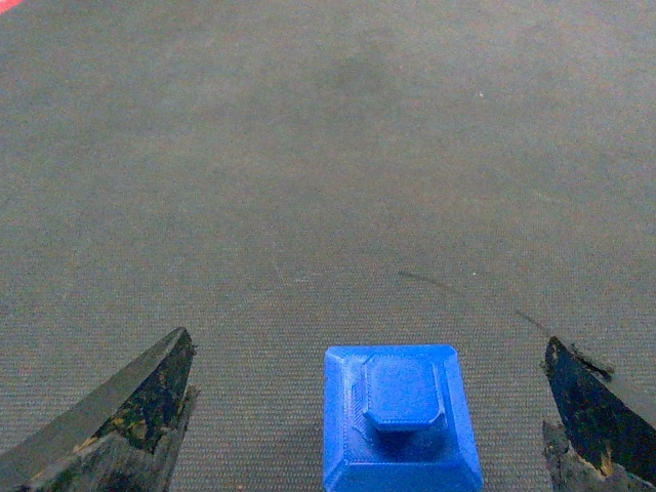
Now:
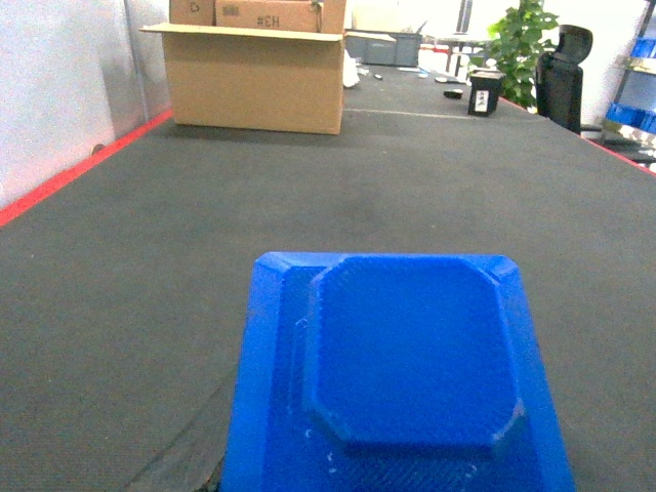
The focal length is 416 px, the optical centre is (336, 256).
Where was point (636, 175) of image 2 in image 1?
out of view
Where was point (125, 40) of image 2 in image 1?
out of view
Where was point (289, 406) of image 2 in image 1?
moved
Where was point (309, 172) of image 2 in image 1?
[285, 20]
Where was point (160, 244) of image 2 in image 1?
[27, 160]
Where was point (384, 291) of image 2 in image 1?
moved
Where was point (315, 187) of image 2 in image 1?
[292, 42]
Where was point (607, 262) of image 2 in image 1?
out of view
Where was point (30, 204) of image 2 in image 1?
out of view
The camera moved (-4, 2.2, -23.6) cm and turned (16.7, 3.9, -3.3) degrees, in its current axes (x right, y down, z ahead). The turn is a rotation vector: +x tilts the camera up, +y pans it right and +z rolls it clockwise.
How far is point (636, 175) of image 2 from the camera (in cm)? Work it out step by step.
Match in image 1: out of view, so can't triangulate
Depth by eye ~ 99.0 cm
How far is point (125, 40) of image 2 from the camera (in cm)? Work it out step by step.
Match in image 1: out of view, so can't triangulate
Depth by eye ~ 103.5 cm
